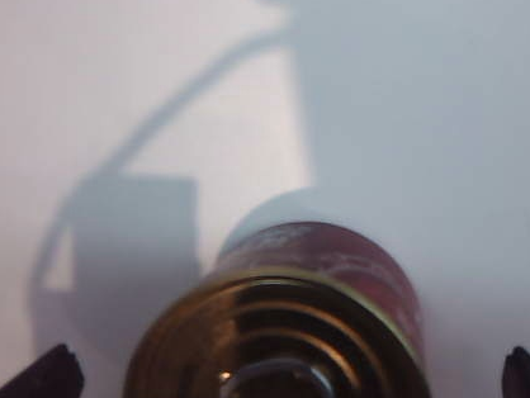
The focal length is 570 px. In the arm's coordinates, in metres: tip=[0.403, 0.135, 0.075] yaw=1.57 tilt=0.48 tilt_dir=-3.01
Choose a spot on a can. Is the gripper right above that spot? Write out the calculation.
Can: at (292, 351)
Spot straight below the gripper: (295, 366)
Error right in the image ≈ 0.000 m
Error up in the image ≈ 0.002 m
Image right, in the arm's axes = (cos(yaw), sin(yaw)) = (cos(1.57), sin(1.57)) = (0.001, 1.000)
Image up, in the arm's axes = (-sin(yaw), cos(yaw)) = (-1.000, 0.001)
Move = error right × image right + error up × image up = 0.000 × (0.001, 1.000) + 0.002 × (-1.000, 0.001) = (-0.002, 0.000) m
Goal = tip + move = (0.403, 0.135) + (-0.002, 0.000) = (0.401, 0.135) m
Length of the move = √((-0.002)² + 0.000²) = 0.002 m
Lined up (within 0.02 m)? 0.002 < 0.02, so yes
